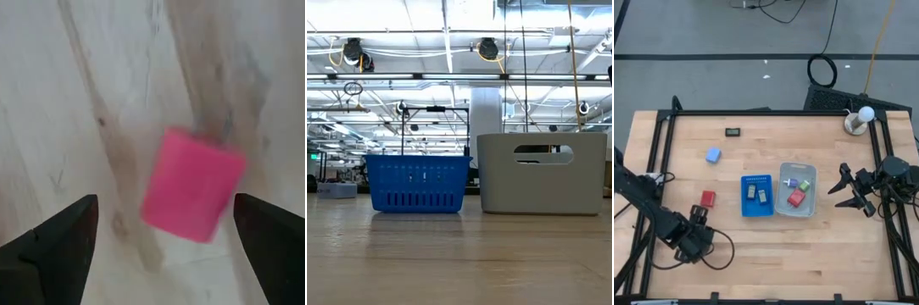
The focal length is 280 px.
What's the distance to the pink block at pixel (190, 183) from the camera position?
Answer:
11.9cm from the camera.
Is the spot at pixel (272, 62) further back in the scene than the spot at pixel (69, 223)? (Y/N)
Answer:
Y
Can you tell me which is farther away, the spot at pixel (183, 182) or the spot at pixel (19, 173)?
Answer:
That's the spot at pixel (19, 173).
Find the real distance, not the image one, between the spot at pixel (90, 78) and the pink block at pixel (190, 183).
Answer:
I get 7.2cm.
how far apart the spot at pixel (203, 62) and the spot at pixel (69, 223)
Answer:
About 9.6cm, straight-line.
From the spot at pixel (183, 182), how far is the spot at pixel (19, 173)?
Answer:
Around 9.5cm.
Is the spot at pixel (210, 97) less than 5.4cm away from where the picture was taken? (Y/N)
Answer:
N
